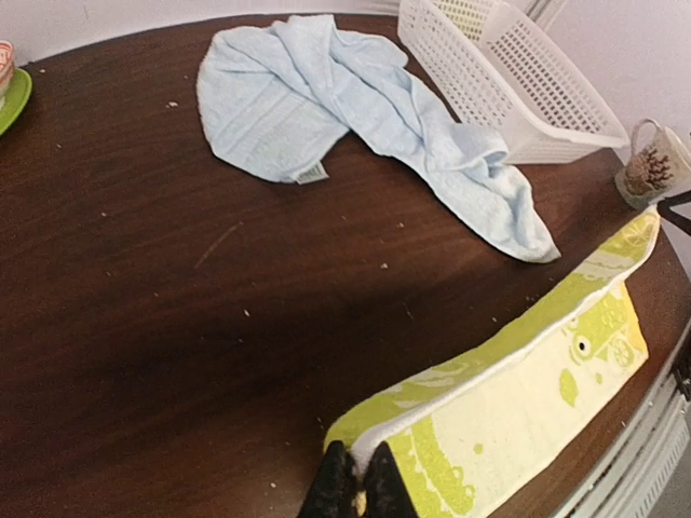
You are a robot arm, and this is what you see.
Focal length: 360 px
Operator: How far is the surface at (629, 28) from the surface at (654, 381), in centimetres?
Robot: 67.8 cm
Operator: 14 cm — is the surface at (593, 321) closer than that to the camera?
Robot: no
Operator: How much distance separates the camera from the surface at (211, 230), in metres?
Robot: 0.277 m
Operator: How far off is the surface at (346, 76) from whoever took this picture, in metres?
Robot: 0.372 m
